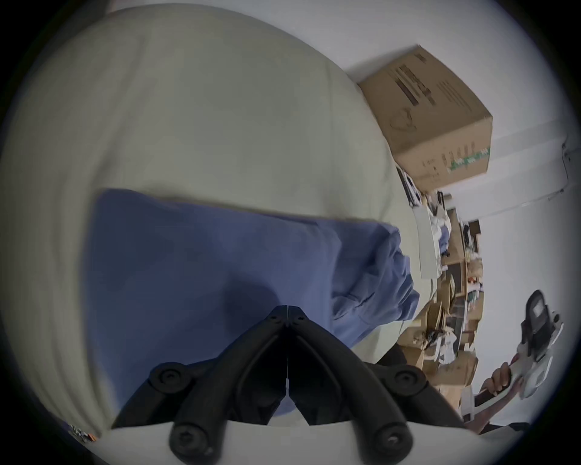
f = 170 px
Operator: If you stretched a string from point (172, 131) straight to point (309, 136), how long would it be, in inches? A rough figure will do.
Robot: 7 in
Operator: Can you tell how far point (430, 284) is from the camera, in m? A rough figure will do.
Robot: 0.60 m
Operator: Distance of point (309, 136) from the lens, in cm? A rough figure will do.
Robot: 23 cm
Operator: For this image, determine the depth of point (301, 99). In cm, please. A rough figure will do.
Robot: 25 cm
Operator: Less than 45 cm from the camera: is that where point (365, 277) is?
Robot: yes
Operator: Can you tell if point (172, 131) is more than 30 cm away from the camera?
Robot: no
